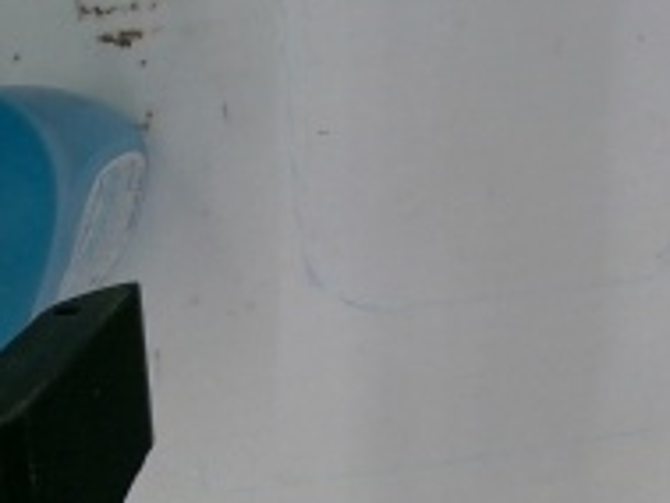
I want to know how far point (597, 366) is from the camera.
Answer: 34.3 cm
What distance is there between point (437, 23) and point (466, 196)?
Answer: 7.2 cm
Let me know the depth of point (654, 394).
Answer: 34.8 cm
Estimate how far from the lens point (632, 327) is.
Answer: 34.3 cm
